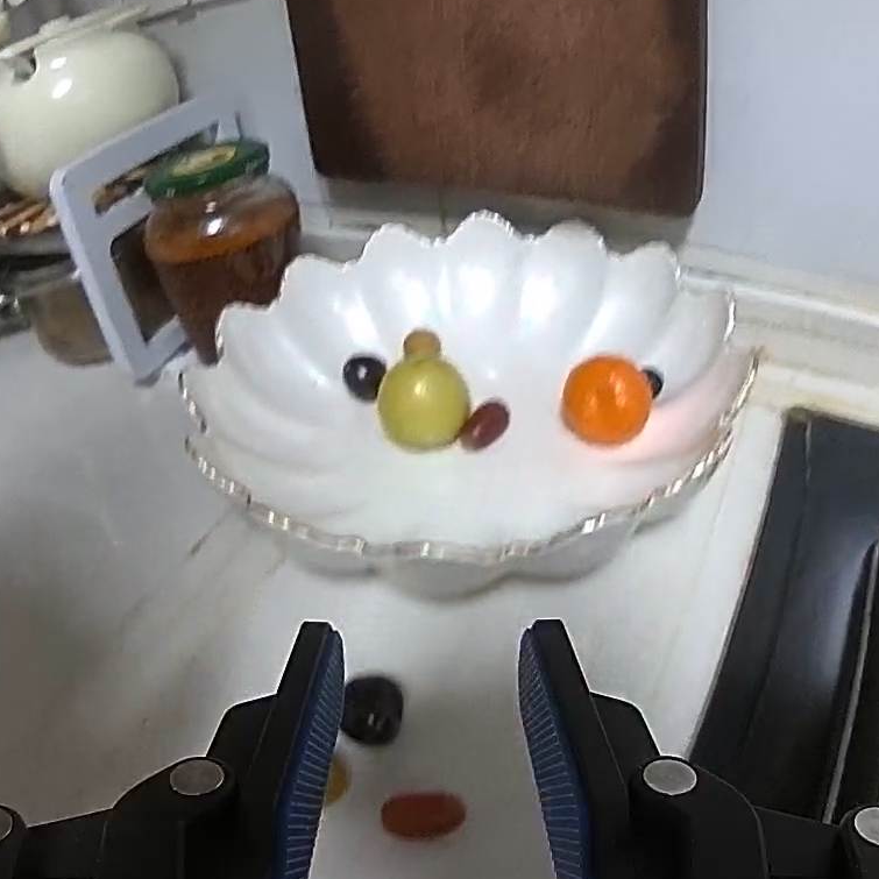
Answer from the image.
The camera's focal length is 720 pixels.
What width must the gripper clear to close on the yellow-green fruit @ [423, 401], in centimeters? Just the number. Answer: 5
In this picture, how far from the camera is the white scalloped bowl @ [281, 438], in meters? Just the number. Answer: 0.39
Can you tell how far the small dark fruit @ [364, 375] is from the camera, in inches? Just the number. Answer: 16
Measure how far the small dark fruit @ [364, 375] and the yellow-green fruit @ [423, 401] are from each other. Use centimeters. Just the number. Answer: 6
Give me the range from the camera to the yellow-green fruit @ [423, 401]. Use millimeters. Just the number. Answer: 358
